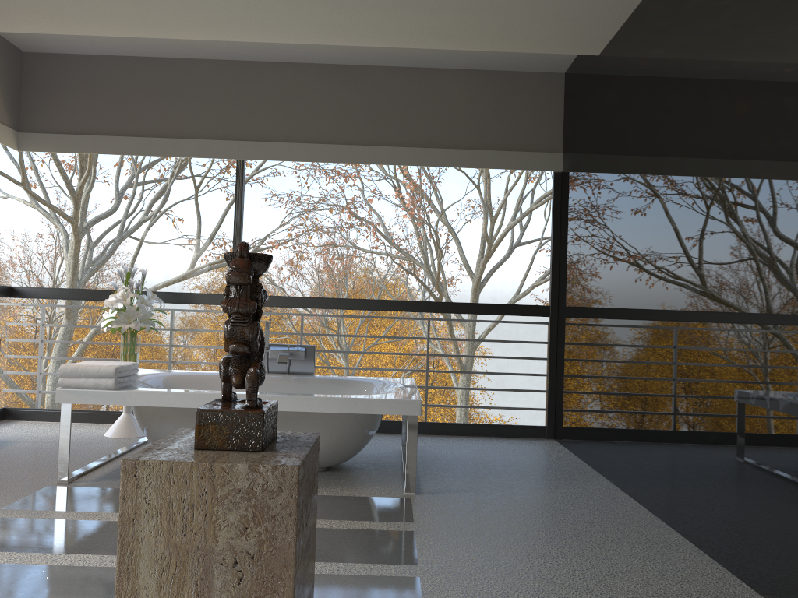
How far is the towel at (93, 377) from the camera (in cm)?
381.3
